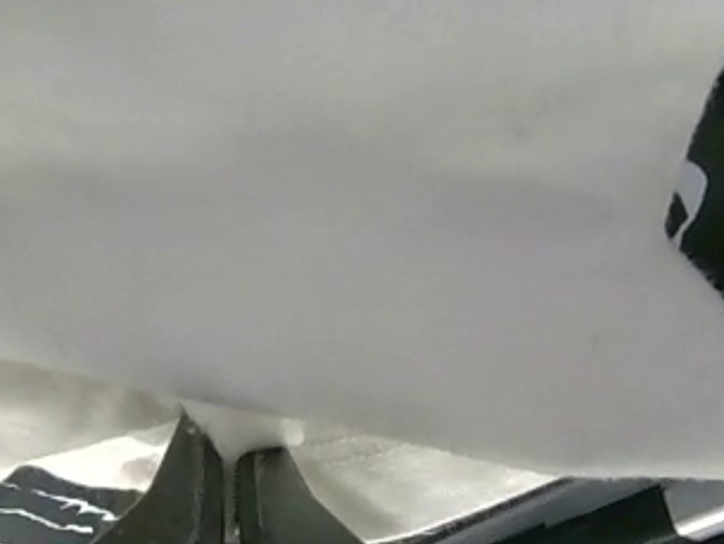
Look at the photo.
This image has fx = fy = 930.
Guess how far the cream cloth at pixel (186, 93) is from the lens.
3.7in
Estimate depth: point (523, 174).
4.3in
Point (77, 367) is it farther from camera than point (43, 516)? Answer yes or no.
No
